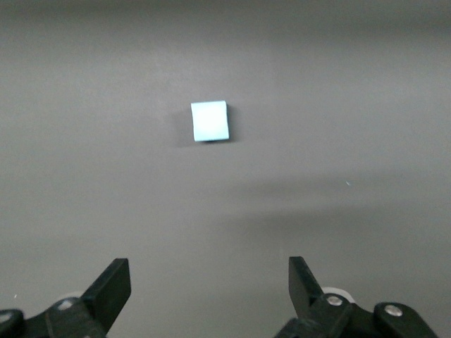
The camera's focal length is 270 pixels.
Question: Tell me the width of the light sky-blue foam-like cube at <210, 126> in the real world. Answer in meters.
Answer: 0.058 m

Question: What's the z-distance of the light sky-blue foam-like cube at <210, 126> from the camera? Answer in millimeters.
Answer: 471 mm

